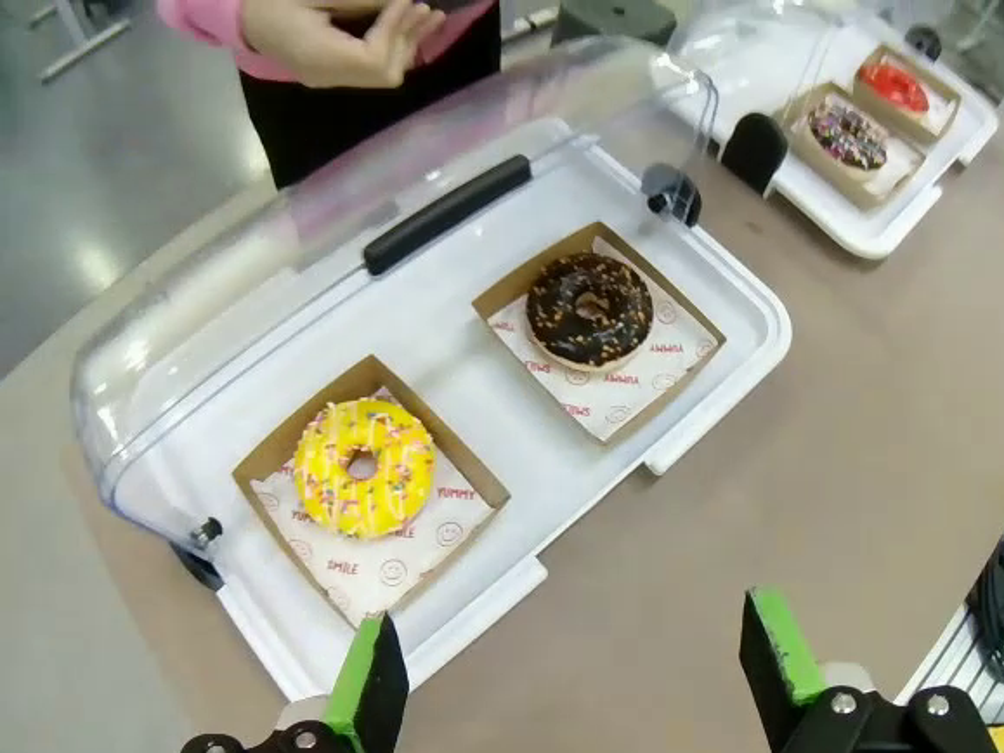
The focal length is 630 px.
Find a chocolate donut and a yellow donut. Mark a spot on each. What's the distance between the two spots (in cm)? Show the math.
Chocolate donut: pixel (592, 311), depth: about 46.1 cm
Yellow donut: pixel (371, 507), depth: about 38.1 cm
Offset in the image plane: about 19.7 cm
Depth offset = 46.1 - 38.1 = 8.0 cm
Straight-line distance = sqrt(offset in the image plane^2 + depth offset^2) = sqrt(19.7^2 + 8.0^2) = 21.3 cm
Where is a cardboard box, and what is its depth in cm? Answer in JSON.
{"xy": [368, 377], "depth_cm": 42.7}
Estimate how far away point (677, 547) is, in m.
0.43
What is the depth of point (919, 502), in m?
0.45
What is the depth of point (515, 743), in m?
0.37
